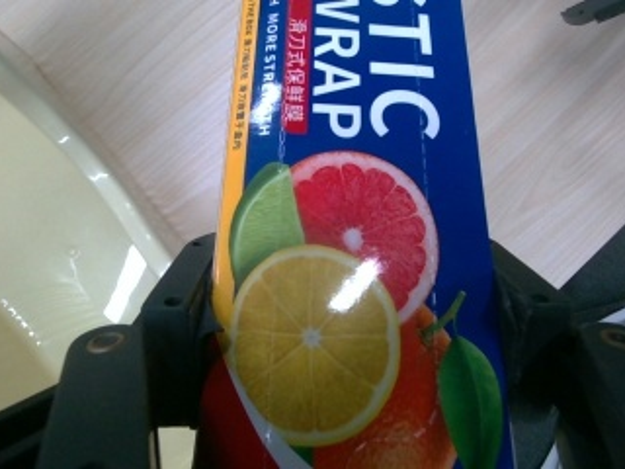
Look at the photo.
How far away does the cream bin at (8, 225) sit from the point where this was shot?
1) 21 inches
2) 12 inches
2
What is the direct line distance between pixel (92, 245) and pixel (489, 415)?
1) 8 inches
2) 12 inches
2
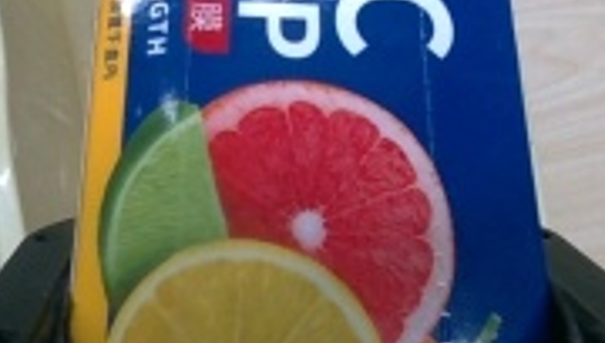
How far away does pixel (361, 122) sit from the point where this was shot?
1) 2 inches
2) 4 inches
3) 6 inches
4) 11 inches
2
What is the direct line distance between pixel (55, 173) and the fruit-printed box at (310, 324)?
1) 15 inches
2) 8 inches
2
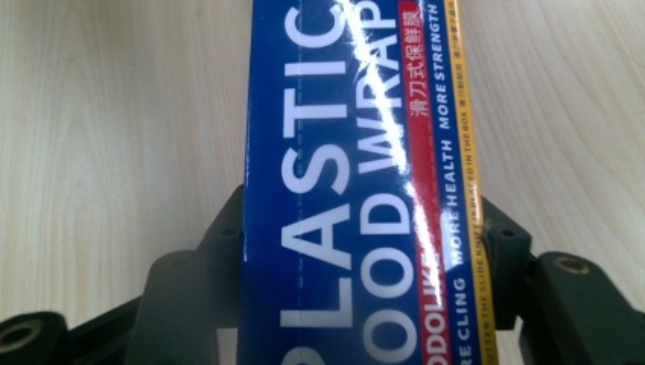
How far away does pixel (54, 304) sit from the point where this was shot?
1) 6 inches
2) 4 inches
1
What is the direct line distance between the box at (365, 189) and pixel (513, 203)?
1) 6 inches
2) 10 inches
1
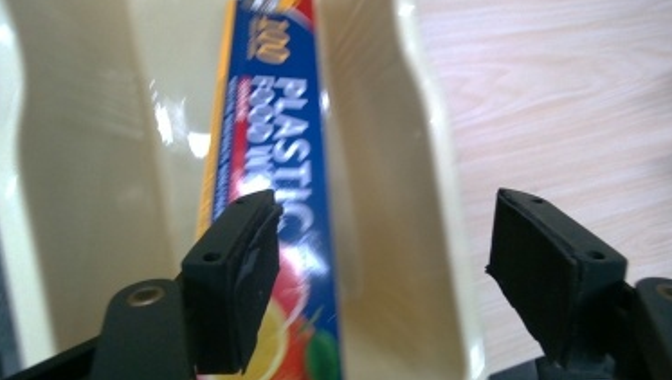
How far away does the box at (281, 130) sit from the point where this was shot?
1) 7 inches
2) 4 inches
1
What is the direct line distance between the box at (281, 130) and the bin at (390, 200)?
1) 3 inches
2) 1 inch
1
